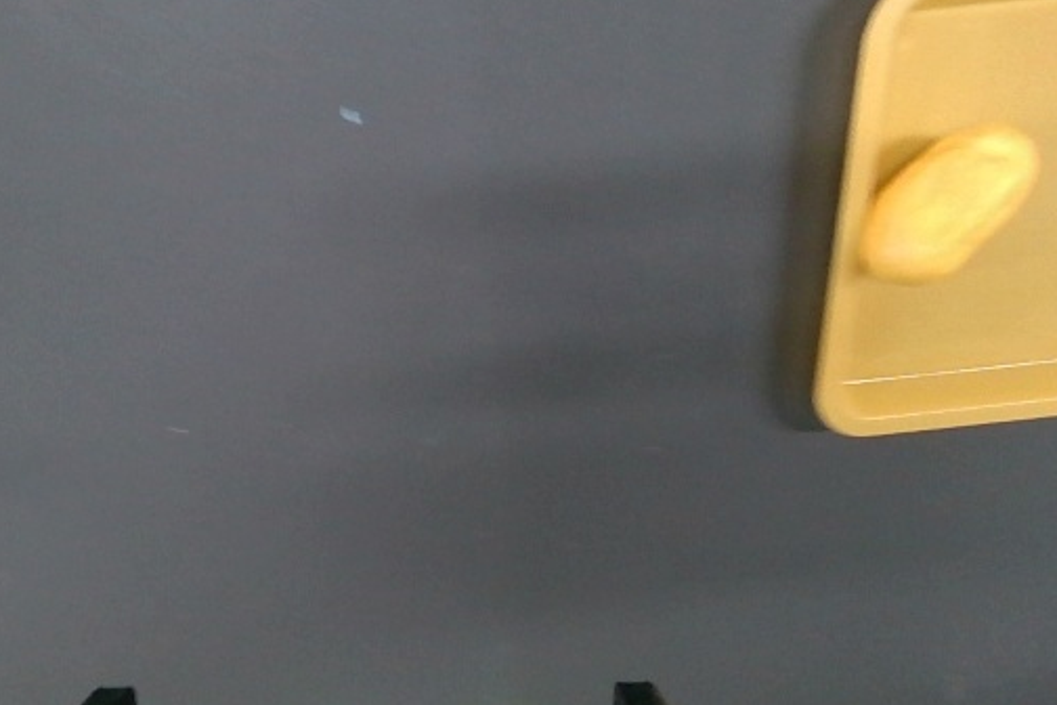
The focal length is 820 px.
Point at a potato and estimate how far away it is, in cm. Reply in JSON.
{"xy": [948, 202], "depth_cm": 40.8}
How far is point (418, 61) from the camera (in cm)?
42.0
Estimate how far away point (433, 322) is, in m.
0.484
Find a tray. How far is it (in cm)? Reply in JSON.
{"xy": [833, 370], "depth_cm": 48.4}
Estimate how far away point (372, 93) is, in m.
0.426
